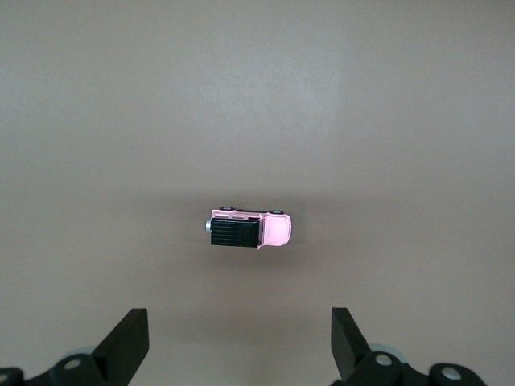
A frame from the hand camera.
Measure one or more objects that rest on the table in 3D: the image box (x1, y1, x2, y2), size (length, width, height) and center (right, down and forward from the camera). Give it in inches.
1. pink toy car: [206, 207, 291, 249], [4.9, 2.0, 2.3], [-0.5, 2.0, 19.0] in

